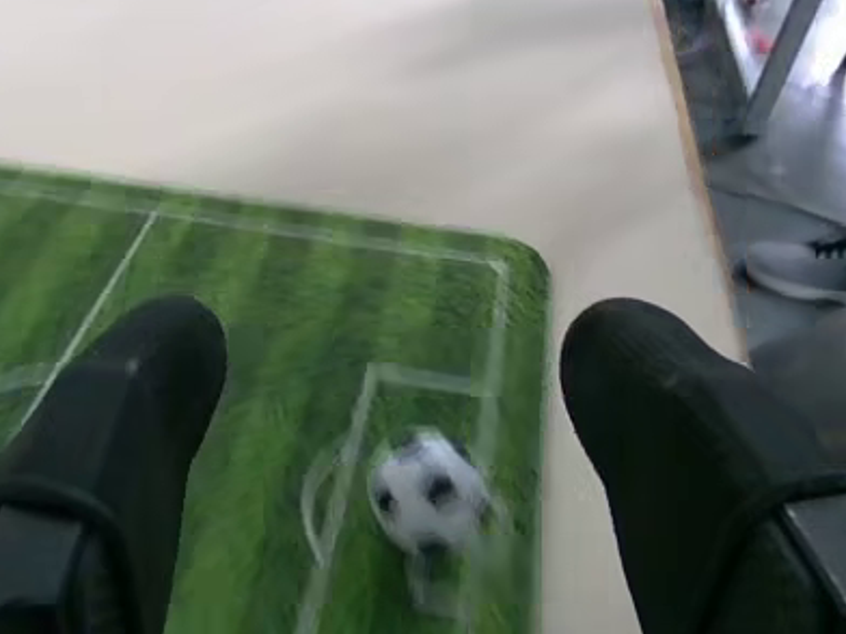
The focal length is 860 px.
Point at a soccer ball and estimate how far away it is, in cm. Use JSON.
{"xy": [430, 499], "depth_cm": 16.7}
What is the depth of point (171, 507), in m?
0.090
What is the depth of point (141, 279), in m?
0.238
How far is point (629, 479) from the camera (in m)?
0.090
